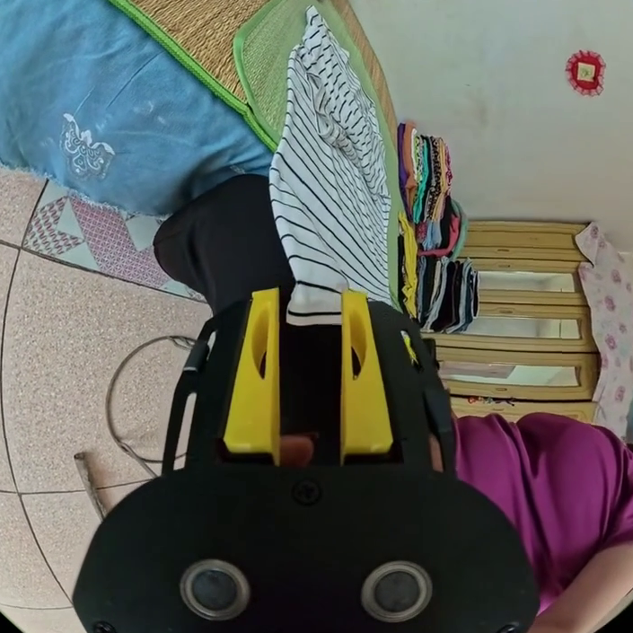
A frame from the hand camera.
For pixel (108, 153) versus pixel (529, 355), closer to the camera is pixel (108, 153).
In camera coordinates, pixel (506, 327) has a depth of 2.47 metres.
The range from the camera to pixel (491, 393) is 2.36 metres.
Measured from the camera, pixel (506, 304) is 2.47 metres away.
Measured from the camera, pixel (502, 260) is 2.49 metres away.
